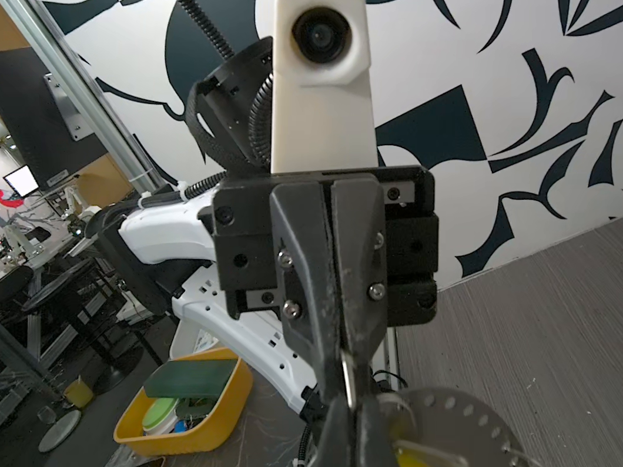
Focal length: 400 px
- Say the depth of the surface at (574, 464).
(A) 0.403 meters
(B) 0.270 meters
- (A) 0.403 meters
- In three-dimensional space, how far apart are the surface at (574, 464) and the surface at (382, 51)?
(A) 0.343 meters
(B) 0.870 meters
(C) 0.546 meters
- (C) 0.546 meters
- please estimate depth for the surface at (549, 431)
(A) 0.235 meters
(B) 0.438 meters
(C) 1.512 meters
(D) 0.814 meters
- (B) 0.438 meters
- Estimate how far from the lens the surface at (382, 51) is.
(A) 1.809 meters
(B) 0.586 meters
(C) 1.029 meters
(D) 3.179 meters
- (B) 0.586 meters
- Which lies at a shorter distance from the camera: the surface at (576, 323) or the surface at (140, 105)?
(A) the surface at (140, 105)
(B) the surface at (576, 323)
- (B) the surface at (576, 323)
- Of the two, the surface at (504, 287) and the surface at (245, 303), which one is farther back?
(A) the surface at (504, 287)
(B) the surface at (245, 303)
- (A) the surface at (504, 287)
